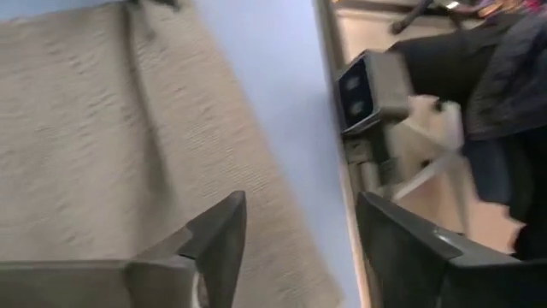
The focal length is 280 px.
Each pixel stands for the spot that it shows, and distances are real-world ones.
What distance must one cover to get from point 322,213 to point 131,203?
0.408ft

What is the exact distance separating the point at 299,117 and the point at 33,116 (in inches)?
6.66

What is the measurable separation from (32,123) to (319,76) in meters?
0.20

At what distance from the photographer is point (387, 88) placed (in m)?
0.17

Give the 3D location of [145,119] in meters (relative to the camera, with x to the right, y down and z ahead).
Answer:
(-0.084, -0.024, 0.179)

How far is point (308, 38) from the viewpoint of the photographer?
0.24 metres

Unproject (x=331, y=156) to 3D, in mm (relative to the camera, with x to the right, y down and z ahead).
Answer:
(42, -1, 211)

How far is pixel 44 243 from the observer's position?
148 millimetres

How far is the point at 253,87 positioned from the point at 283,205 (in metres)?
0.09

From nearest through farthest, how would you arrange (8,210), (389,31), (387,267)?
(387,267) < (8,210) < (389,31)

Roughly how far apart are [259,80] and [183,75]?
0.06 meters

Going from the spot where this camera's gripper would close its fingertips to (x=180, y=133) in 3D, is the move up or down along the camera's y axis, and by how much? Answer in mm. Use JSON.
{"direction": "up", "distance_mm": 35}

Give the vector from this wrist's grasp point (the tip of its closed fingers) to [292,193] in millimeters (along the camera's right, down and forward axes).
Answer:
(2, 7, 85)

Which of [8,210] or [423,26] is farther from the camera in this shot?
[423,26]

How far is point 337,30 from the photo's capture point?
0.25 m

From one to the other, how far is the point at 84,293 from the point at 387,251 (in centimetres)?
7.5

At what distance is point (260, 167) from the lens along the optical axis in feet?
0.64

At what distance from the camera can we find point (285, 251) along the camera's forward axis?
181mm

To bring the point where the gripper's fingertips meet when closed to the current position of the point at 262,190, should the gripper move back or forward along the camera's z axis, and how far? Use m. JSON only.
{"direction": "forward", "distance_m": 0.080}

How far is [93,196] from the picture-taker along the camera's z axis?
0.16 m

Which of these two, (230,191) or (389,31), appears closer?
(230,191)

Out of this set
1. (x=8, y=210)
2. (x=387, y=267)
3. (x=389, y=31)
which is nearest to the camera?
(x=387, y=267)

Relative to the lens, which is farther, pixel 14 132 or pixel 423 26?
pixel 423 26

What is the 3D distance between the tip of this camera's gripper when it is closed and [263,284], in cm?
8.8

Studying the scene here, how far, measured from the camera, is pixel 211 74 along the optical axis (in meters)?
0.20

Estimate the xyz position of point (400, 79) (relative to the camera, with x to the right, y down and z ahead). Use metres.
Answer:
(0.080, -0.050, 0.178)

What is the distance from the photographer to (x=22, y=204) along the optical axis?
5.90 inches
